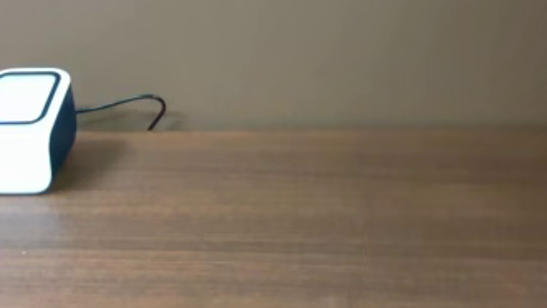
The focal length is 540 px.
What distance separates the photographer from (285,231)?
444mm

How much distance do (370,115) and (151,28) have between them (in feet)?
0.88

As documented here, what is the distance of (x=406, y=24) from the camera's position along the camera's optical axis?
590mm

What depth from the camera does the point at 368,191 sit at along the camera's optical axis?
50.2 cm

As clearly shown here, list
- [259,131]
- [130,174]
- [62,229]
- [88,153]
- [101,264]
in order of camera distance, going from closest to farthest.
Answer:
[101,264]
[62,229]
[130,174]
[88,153]
[259,131]

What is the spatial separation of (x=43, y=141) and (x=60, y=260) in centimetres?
12.5

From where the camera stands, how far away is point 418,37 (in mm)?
597

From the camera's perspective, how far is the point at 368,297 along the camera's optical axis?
14.72 inches

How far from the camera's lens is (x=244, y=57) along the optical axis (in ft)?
1.98

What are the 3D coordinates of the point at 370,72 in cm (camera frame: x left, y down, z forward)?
(-10.9, -9.3, 61.3)

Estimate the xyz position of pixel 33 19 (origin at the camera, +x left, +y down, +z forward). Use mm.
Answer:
(266, -150, 581)

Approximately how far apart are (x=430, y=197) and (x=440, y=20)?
0.701 feet

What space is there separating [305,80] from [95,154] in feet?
0.81

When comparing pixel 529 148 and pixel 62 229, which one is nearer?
pixel 62 229

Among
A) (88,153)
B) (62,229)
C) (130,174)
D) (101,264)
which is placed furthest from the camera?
(88,153)

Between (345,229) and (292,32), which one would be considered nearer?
(345,229)

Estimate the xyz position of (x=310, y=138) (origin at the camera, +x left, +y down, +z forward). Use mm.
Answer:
(-41, -18, 604)

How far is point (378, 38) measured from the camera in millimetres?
597

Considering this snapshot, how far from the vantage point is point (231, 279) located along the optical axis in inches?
15.32

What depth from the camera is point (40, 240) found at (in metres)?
0.43

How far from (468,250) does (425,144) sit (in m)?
0.19

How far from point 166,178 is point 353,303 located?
0.779 ft
